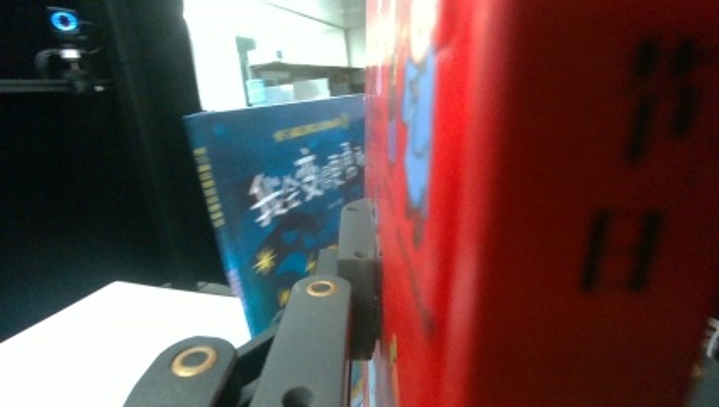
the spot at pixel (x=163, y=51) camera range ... 139.2 cm.
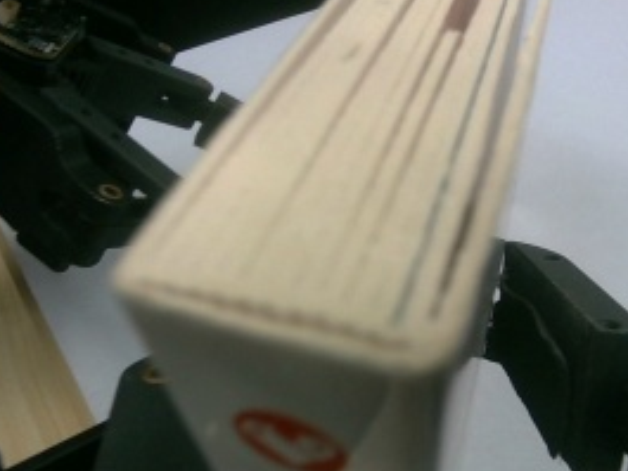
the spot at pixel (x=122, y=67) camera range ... 17.8 cm.
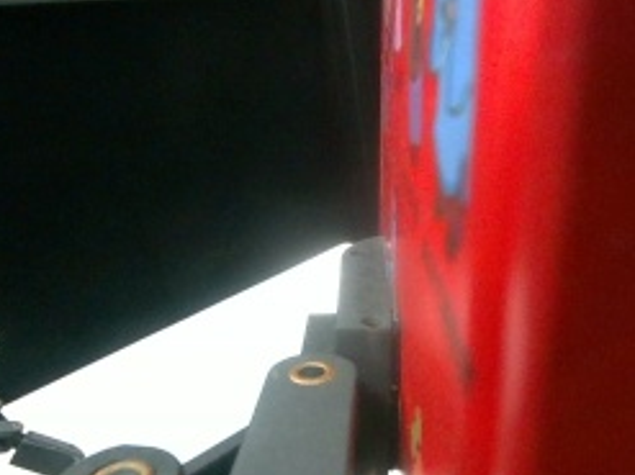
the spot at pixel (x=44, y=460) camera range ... 37.3 cm.
